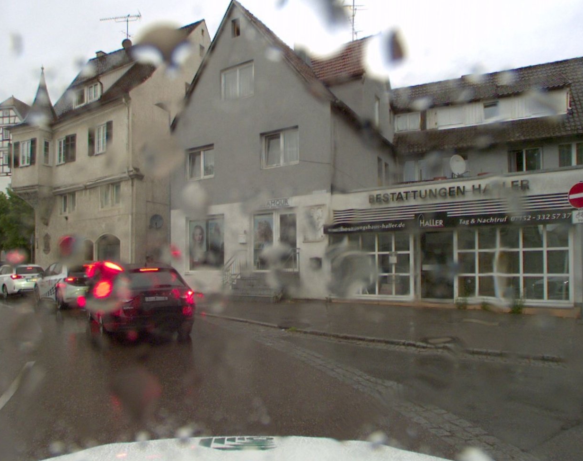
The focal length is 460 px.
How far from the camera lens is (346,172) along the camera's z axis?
17721 millimetres

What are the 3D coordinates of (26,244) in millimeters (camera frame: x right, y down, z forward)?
(-21194, 1068, 34048)

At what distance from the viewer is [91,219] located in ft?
76.2

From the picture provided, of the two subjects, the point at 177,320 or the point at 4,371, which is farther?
the point at 177,320

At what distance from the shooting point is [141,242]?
21.5 m

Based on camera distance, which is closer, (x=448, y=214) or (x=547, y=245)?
(x=547, y=245)

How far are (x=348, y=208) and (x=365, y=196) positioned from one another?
67cm

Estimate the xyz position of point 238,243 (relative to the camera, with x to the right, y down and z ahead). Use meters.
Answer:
(-2.17, 0.51, 17.98)

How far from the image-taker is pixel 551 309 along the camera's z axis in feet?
41.3

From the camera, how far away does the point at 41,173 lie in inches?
958

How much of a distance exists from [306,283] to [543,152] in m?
13.8

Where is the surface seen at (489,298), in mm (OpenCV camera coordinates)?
(5286, 1863, 13307)

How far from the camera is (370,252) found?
15.0 m

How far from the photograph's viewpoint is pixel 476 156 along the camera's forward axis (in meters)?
23.9

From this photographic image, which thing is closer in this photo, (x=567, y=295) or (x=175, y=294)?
(x=175, y=294)

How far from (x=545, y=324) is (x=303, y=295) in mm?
7680

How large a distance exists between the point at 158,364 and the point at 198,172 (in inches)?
509

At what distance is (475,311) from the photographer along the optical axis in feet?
42.8

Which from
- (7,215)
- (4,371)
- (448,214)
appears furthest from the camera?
(7,215)

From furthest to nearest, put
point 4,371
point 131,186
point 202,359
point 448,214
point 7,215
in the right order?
point 7,215 → point 131,186 → point 448,214 → point 202,359 → point 4,371

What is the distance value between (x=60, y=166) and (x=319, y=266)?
1692 cm

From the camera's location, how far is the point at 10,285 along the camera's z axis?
1735 cm

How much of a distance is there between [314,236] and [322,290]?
1.91 m
